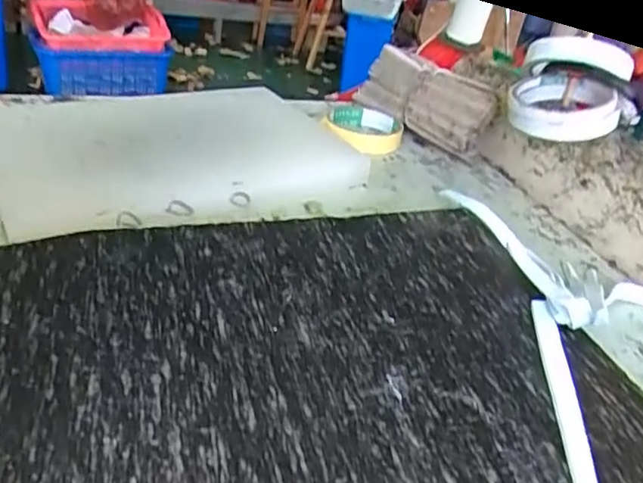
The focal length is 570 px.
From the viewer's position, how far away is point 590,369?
0.316 m

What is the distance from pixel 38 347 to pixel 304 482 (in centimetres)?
15.5

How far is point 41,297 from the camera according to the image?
0.321 metres

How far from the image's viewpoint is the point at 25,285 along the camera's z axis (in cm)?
32.9

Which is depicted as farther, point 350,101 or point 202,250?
point 350,101

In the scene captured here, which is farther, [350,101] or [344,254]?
[350,101]

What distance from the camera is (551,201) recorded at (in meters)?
0.527

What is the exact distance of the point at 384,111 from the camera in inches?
23.74

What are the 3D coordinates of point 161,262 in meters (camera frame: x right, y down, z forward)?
(-0.101, 0.013, 0.360)

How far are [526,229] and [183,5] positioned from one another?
2.391m

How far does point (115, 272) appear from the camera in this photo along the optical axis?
0.348m

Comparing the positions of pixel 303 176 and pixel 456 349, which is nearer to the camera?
pixel 456 349

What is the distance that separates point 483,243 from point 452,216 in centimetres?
3.6

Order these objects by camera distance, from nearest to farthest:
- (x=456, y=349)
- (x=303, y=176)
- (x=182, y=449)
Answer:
(x=182, y=449) → (x=456, y=349) → (x=303, y=176)

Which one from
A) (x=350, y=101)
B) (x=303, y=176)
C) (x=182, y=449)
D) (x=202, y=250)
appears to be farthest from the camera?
(x=350, y=101)

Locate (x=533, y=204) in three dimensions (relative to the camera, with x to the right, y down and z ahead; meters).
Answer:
(0.198, -0.034, 0.530)

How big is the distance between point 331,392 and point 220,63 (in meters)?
2.409

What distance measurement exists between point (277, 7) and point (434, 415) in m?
2.028

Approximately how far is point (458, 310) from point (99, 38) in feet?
6.427

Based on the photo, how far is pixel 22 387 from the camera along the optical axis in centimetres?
26.9

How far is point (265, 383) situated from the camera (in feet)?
0.938

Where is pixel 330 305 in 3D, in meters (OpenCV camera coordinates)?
(0.005, 0.038, 0.342)

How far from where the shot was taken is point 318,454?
254mm
